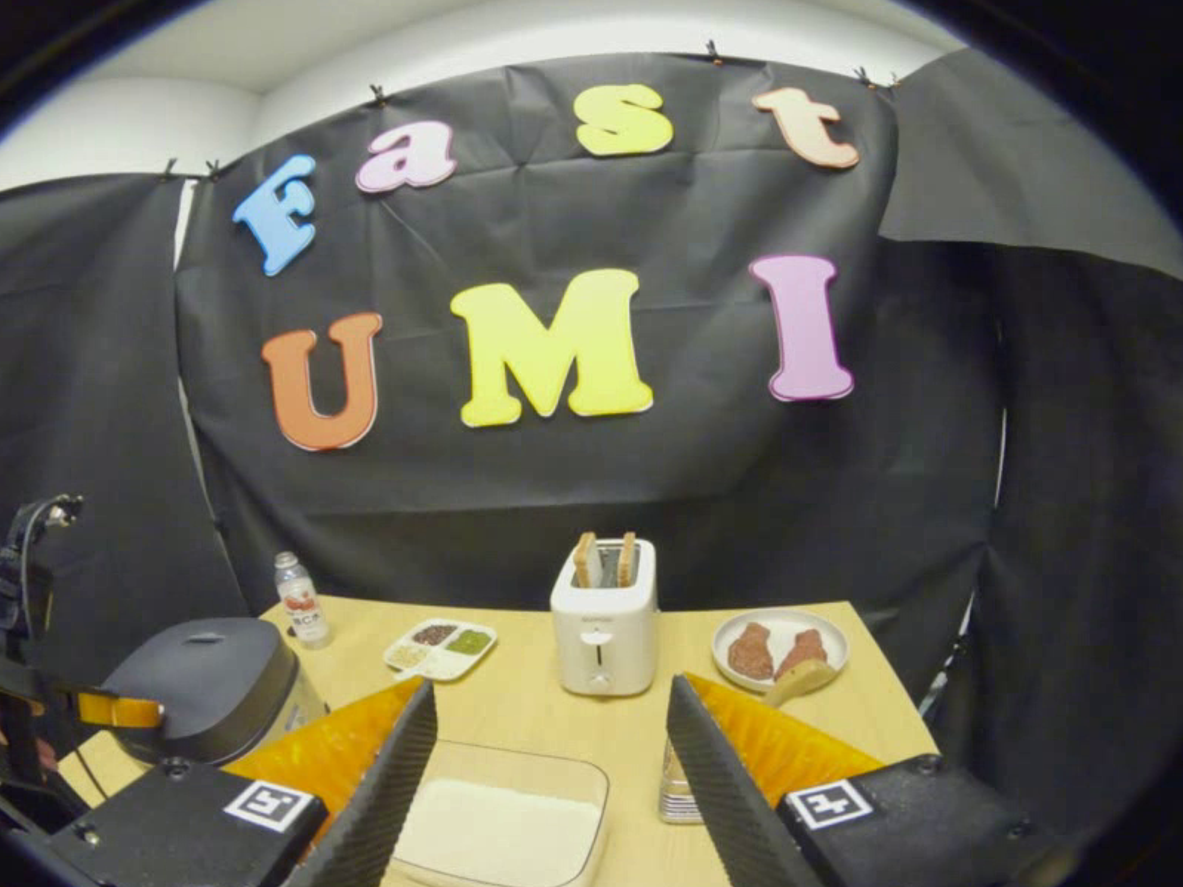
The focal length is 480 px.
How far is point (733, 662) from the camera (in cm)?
59.3
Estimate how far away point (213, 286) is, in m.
0.808
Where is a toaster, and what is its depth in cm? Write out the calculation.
Pixel: (607, 612)
Edges: (553, 617), (655, 617)
Span in the image = 655 − 553 = 102 px
Actual span ≈ 12.3 cm
Distance from the camera = focal length × actual span ÷ span in the image = 480 × 12.3 ÷ 102 = 57.9 cm
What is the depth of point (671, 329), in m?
0.787
